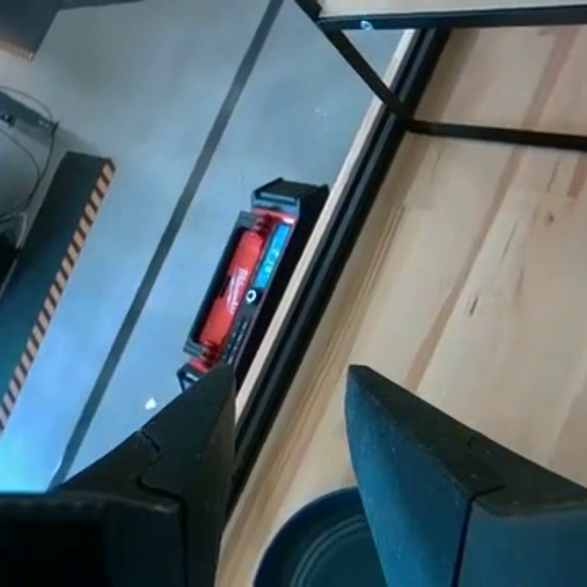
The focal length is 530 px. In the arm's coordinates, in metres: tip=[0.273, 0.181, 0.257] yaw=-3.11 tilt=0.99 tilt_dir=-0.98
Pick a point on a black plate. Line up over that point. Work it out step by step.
Black plate: pixel (318, 555)
Spot straight below the gripper: (561, 485)
Gap right in the picture: about -0.153 m
Gap up in the picture: about -0.037 m
Picture right, in the arm's axes = (cos(yaw), sin(yaw)) = (cos(-3.11), sin(-3.11)) = (-1.000, -0.032)
Picture up, in the arm's axes = (-sin(yaw), cos(yaw)) = (0.032, -1.000)
Move = gap right * picture right + gap up * picture up = -0.153 * (-1.000, -0.032) + (-0.037) * (0.032, -1.000) = (0.152, 0.042) m
New position = tip + move = (0.273, 0.181) + (0.152, 0.042) = (0.425, 0.223) m
Length of the move = sqrt(0.152^2 + 0.042^2) = 0.158 m
Lined up before the move (within 0.02 m)? 0.158 >= 0.02, so no
